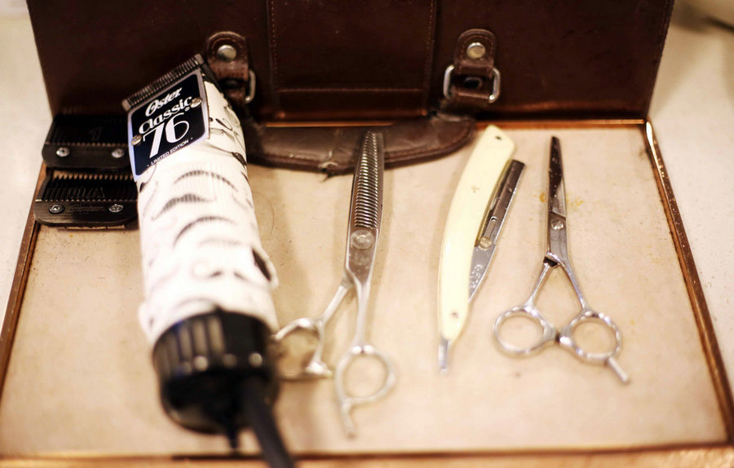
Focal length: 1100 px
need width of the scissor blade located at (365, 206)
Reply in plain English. 1.5 cm wide.
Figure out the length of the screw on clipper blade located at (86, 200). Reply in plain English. I'd guess 5.2 cm.
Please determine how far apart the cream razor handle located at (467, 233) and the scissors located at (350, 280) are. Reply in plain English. The distance is about 6.5 cm.
